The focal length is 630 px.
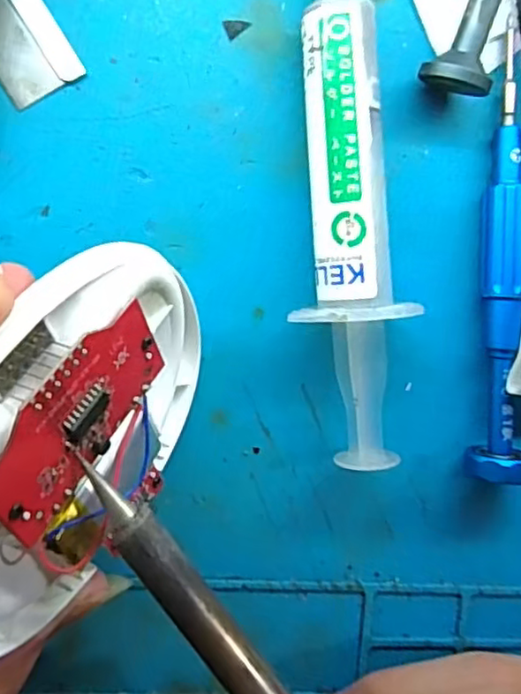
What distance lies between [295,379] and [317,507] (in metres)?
0.04

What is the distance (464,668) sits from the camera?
6.37 inches

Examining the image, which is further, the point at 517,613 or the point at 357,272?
the point at 517,613

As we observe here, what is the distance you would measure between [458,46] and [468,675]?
5.97 inches

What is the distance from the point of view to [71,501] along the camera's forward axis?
0.12 m

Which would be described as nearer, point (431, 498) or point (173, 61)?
point (173, 61)

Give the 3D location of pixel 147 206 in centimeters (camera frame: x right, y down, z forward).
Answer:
(-2.9, -3.5, 15.5)

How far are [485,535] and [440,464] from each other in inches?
0.97

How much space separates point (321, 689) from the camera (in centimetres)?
18.0

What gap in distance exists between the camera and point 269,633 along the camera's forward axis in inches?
6.92

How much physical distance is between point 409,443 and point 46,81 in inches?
5.24

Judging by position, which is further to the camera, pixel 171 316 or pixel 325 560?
pixel 325 560

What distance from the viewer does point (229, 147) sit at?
0.16m

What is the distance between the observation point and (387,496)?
17.8 centimetres

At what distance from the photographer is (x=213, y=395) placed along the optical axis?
6.51 inches

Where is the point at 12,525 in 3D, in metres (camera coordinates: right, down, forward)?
(-0.040, 0.029, 0.103)

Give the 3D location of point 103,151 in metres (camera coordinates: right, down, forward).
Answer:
(-0.039, -0.049, 0.152)

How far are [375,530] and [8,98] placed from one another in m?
0.15

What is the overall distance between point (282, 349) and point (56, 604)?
0.258ft

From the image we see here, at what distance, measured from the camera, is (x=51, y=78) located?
146 millimetres

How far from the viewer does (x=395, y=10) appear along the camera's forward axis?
6.43 inches
